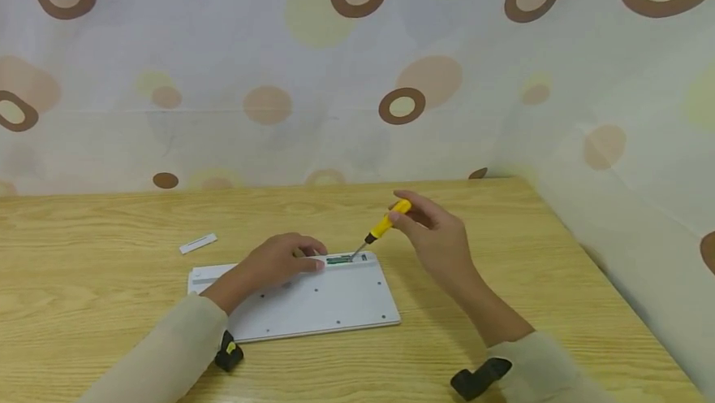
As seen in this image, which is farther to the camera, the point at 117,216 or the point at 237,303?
the point at 117,216

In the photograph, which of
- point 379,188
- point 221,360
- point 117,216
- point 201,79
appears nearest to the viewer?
point 221,360

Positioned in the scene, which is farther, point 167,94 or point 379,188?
point 379,188

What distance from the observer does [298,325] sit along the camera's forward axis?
1.750 feet

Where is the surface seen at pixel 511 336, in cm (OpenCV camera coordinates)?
(15.9, 15.7, 47.0)

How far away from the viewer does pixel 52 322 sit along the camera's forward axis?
0.49m

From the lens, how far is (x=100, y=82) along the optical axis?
50.3cm

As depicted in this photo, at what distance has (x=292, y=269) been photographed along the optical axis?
56.4 cm

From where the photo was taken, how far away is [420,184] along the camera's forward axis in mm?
795

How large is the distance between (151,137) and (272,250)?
29.1cm

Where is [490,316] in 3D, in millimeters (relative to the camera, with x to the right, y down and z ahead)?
(140, 137, 476)

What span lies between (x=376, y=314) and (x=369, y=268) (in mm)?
74

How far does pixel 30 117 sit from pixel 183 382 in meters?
0.46

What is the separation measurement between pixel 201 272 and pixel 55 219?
0.29 meters

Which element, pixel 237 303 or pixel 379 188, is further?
pixel 379 188

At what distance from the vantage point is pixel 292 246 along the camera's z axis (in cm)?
55.3

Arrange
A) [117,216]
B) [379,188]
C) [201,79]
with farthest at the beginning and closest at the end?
[379,188], [117,216], [201,79]

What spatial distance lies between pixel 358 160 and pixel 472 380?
39.6 cm

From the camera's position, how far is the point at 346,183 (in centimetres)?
74.7

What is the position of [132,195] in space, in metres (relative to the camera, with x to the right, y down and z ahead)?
(-0.395, -0.011, 0.656)

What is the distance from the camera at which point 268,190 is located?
70.9 cm

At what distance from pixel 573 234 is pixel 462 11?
428 mm

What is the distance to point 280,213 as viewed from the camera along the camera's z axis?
68.4 cm
